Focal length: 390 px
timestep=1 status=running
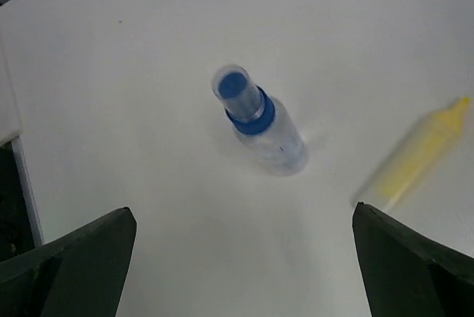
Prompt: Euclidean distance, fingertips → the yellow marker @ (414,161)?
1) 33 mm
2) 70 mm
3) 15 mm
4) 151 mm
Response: 4) 151 mm

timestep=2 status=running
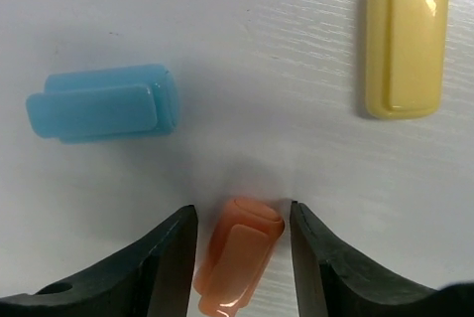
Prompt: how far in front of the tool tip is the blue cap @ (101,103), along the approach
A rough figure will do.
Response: 11 mm

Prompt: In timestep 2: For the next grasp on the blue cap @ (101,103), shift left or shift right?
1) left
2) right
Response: 1) left

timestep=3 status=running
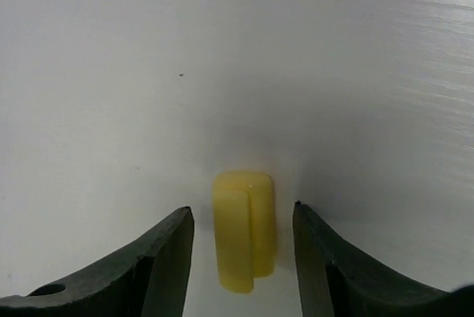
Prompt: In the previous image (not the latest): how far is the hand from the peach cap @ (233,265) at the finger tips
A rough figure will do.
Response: 19 mm

